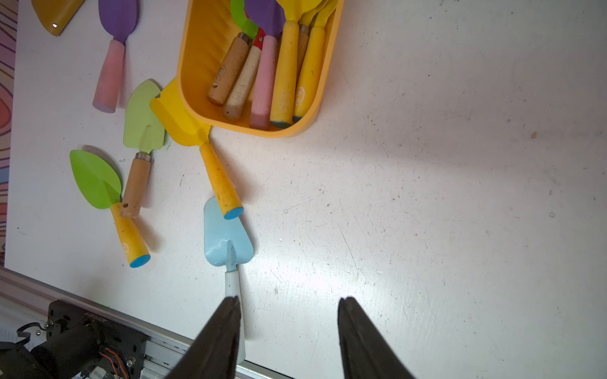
<question>If this photo were flipped top to bottom, which half would the shovel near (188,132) appear in, right or left? Format: JSON</question>
<answer>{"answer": "left"}</answer>
<question>If a loop walks image rows from top to bottom, which of the yellow handle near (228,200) or the shovel does it hit first? Format: JSON</question>
<answer>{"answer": "the shovel"}</answer>
